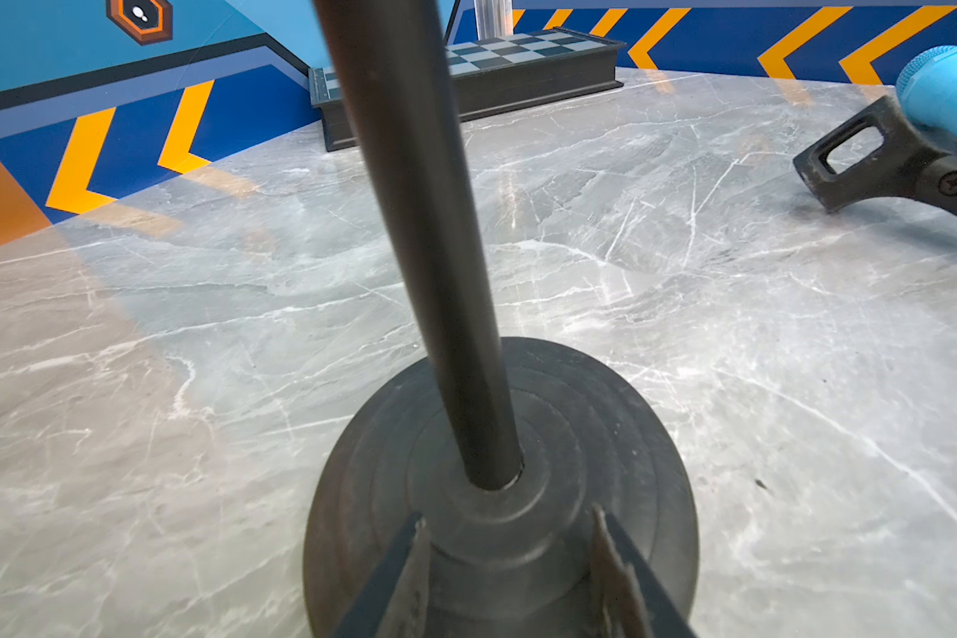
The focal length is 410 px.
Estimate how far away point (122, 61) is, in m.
0.338
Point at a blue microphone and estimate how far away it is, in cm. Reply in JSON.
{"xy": [955, 90], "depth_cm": 27.4}
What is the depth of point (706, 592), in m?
0.108
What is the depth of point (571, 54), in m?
0.417
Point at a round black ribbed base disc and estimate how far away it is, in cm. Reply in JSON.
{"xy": [509, 538], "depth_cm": 9.8}
